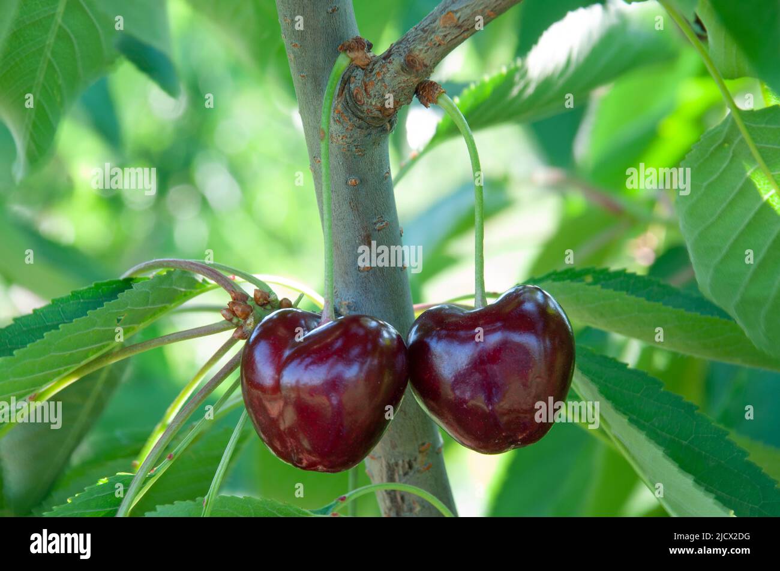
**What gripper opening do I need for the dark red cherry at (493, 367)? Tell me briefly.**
I'd put it at 2.7 cm.

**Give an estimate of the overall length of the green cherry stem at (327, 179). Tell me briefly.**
It's about 4.3 cm long.

